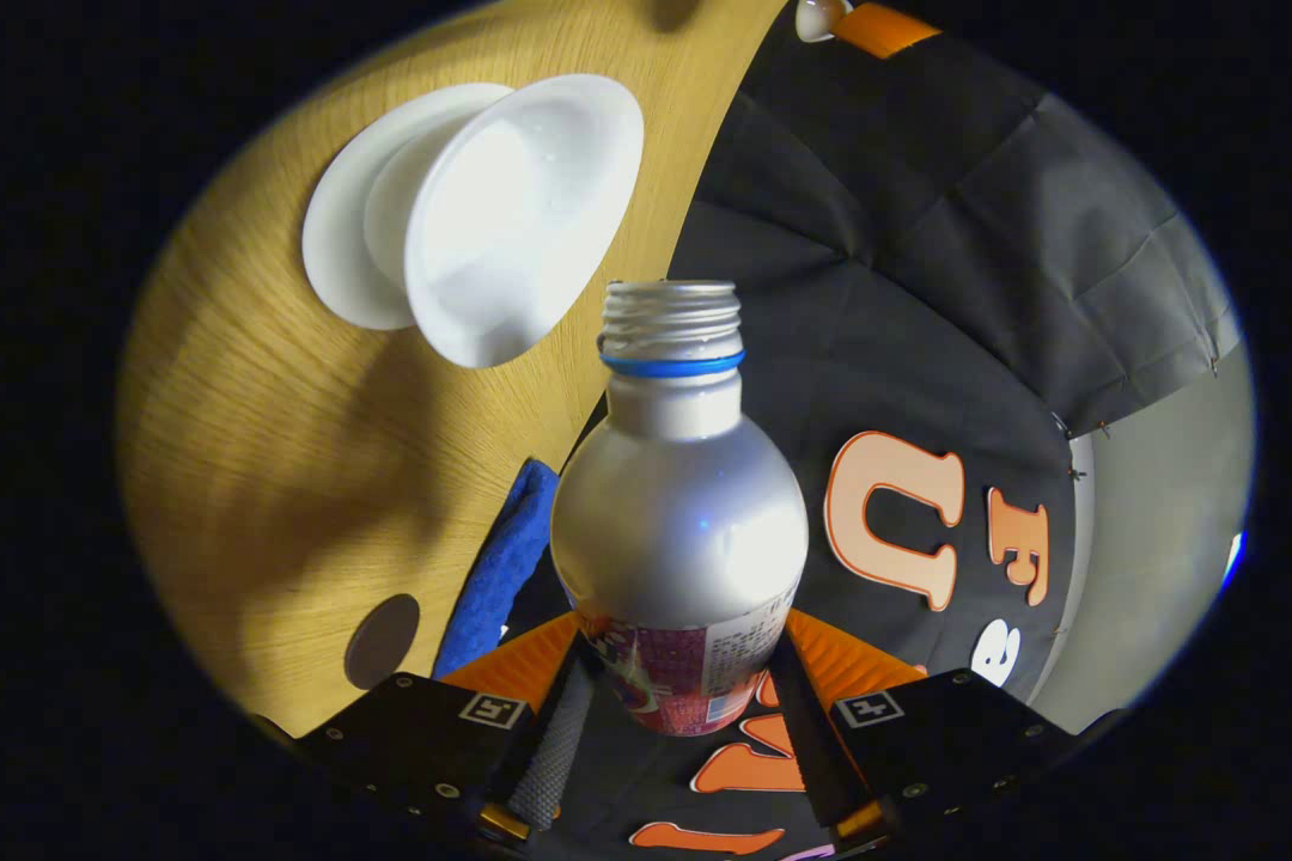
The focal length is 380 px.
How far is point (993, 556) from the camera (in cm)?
53.5
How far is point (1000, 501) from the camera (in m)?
0.58
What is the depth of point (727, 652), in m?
0.09
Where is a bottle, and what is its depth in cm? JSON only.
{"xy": [682, 514], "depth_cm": 7.4}
